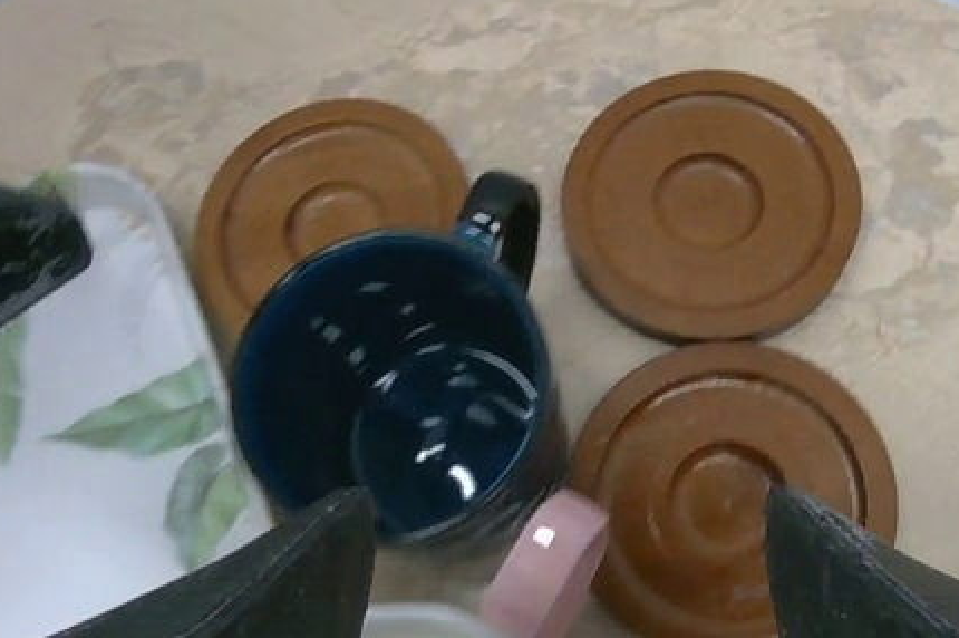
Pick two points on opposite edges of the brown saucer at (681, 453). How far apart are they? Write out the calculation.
Actual size ≈ 10.8 cm
Edges: (603, 604), (837, 383)
Size in the image = √((837 − 603)² + (604 − 383)²) = 322 px
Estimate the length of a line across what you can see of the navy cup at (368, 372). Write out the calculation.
Actual size ≈ 8.8 cm
Edges: (233, 388), (547, 352)
Size in the image = √((547 − 233)² + (388 − 352)²) = 316 px
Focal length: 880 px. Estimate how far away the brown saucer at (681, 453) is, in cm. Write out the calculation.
Depth = focal length × actual size ÷ size in the image = 880 × 10.8 ÷ 322 = 29.5 cm
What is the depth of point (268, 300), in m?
0.245
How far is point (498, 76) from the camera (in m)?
0.357
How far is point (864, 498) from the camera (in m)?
0.288
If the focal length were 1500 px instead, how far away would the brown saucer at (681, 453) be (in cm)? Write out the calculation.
Depth = focal length × actual size ÷ size in the image = 1500 × 10.8 ÷ 322 = 50.3 cm
